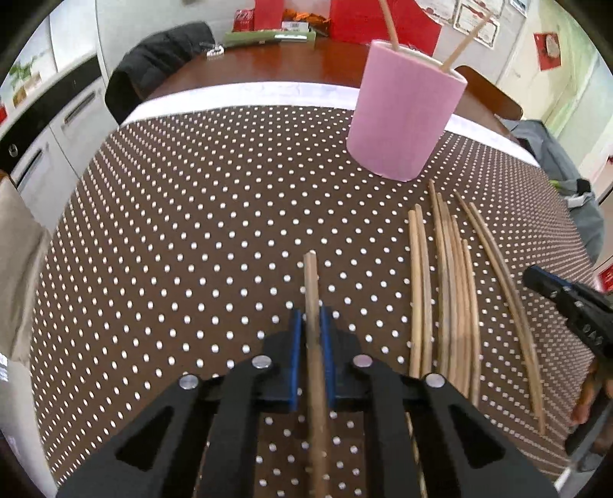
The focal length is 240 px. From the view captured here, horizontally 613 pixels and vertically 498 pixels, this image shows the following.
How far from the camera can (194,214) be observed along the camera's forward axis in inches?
6.65

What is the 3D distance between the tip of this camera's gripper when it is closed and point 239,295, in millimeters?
47

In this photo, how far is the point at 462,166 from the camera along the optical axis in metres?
0.251

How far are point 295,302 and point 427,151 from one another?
17.9 centimetres

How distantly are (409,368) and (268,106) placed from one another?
0.316 m

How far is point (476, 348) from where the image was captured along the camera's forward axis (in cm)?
13.5

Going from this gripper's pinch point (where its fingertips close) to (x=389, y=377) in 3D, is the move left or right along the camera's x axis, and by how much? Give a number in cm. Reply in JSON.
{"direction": "right", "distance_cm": 2.8}

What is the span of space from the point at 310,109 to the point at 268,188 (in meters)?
0.152

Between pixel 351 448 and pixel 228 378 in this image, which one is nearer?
pixel 228 378

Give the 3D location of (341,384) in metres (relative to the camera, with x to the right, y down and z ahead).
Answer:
(0.011, 0.045, 0.072)

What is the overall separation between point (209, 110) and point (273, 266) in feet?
0.779

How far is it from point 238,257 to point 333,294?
0.228ft

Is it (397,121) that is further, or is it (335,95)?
(335,95)

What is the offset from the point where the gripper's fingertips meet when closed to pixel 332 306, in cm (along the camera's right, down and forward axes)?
(1.6, -0.2, 1.9)

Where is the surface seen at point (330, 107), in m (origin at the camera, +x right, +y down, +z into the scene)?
(0.030, -0.198, 0.268)

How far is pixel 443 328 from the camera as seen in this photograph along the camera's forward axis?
5.66 inches

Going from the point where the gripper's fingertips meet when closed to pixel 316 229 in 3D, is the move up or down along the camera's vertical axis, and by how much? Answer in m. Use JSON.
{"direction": "up", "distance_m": 0.054}

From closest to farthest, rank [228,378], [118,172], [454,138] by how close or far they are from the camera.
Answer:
[228,378] < [118,172] < [454,138]

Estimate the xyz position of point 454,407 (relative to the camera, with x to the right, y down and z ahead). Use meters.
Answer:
(0.047, 0.049, 0.053)

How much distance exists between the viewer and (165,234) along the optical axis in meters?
0.158

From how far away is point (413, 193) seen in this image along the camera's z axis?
0.208 m

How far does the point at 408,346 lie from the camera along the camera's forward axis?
14.1 centimetres

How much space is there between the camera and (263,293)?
5.83 inches

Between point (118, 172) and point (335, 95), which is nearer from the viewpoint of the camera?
point (118, 172)

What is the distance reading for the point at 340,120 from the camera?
0.254m

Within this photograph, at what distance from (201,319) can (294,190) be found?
12.3 cm

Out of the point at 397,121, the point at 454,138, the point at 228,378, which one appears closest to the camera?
the point at 228,378
